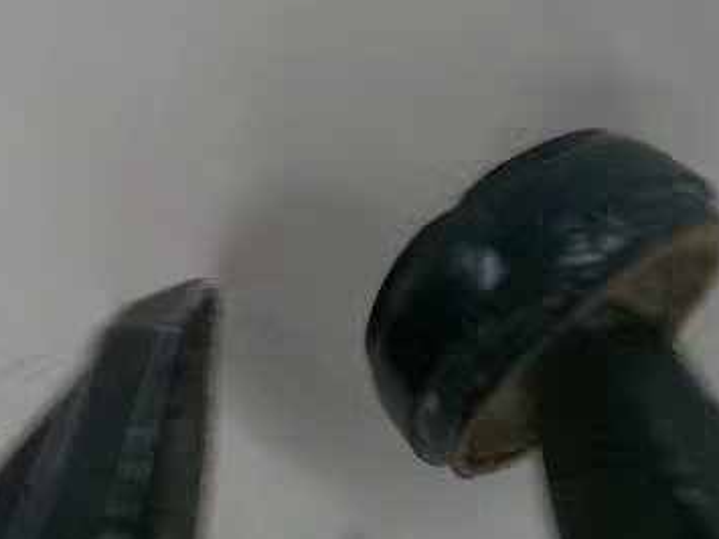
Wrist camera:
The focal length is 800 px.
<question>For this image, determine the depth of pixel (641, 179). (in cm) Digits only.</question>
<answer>8.5</answer>
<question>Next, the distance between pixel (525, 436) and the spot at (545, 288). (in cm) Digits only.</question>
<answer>2.6</answer>
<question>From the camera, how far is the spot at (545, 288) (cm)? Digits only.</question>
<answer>7.8</answer>
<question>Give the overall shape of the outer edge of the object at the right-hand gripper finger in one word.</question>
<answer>Curved</answer>
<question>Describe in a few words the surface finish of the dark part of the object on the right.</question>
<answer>Smooth and glossy, with bright highlights</answer>
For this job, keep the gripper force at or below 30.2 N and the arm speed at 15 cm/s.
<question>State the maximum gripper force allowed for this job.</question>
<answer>The maximum gripper force allowed is 30.2 N.</answer>
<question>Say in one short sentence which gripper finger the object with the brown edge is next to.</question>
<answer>It is next to the right gripper finger.</answer>
